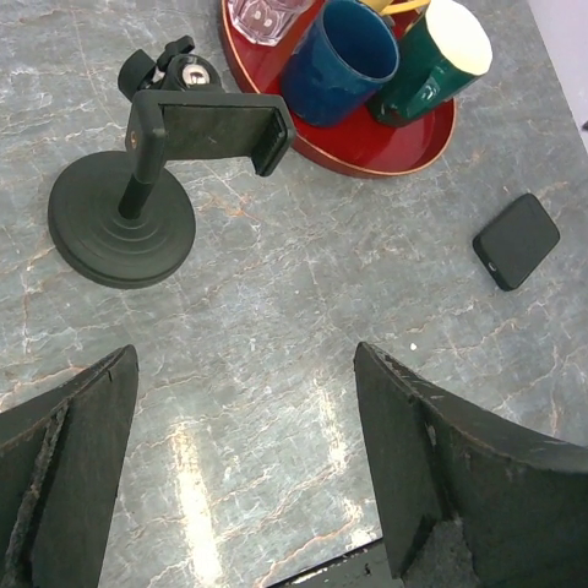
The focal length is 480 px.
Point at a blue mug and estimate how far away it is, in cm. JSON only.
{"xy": [327, 55], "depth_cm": 41.0}
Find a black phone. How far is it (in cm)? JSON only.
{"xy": [521, 235], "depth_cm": 57.7}
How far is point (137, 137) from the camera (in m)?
0.200
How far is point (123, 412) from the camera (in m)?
0.131
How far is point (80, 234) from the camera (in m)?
0.344
